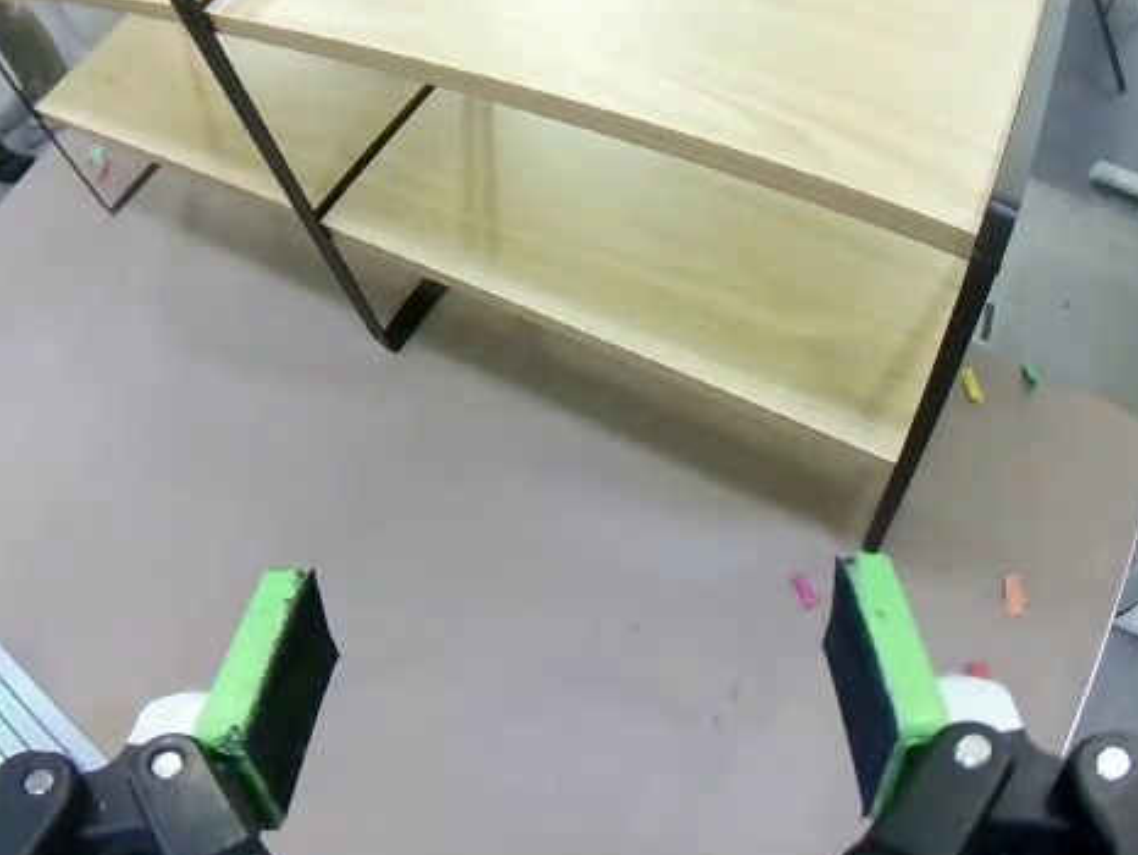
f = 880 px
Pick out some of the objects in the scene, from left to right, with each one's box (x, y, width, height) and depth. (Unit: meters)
wooden shelf: [39, 17, 379, 188]; 0.705 m
green eraser: [193, 569, 144, 259]; 0.105 m
wooden shelf: [327, 93, 638, 369]; 0.467 m
green eraser: [823, 555, 125, 261]; 0.101 m

